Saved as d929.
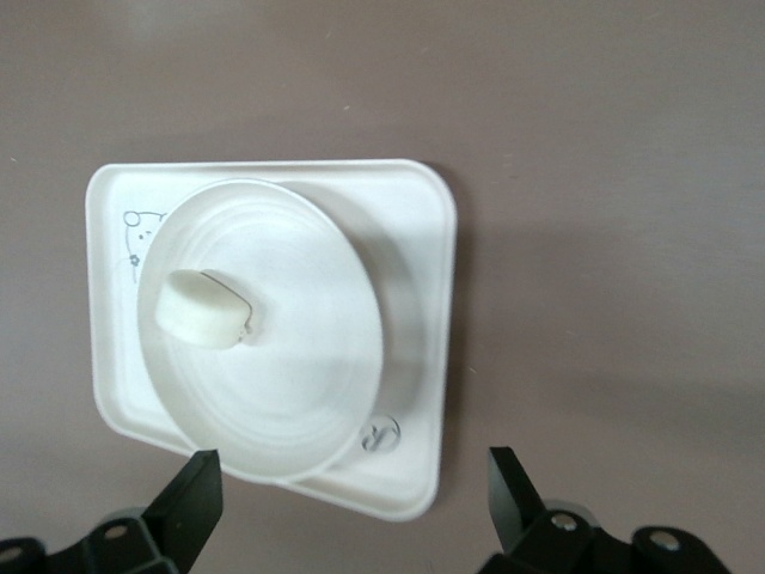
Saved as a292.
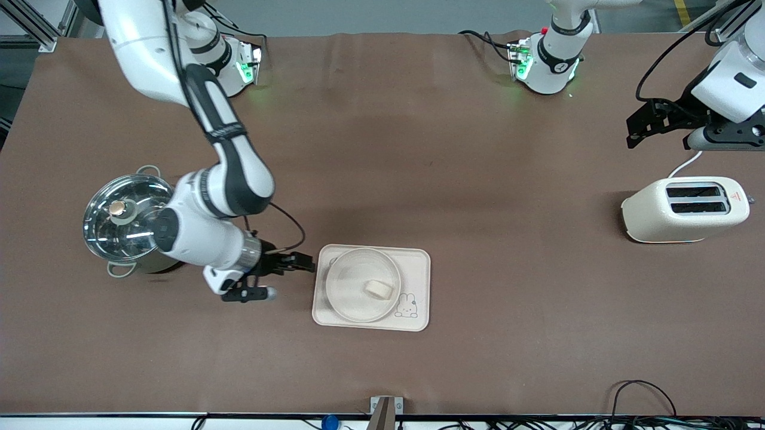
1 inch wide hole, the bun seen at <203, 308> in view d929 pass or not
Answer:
no
